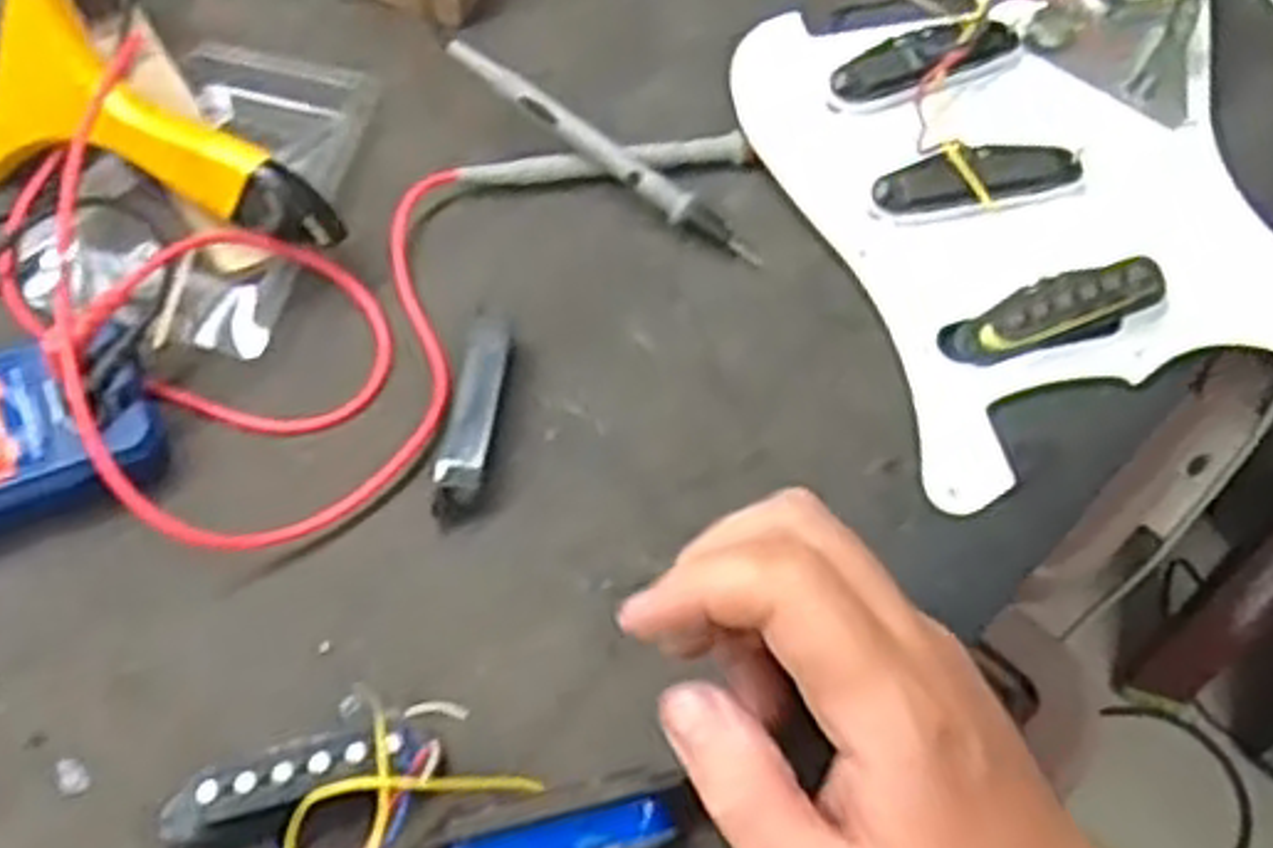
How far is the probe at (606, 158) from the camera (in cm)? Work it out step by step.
Opposite edges: (451, 39), (756, 263)
Real span ≈ 14.1 cm
Span in the image = √((756 − 451)² + (263 − 39)²) = 378 px
Focal length ≈ 1400 px
Depth = focal length × real span / span in the image = 1400 × 14.1 / 378 = 52.2 cm
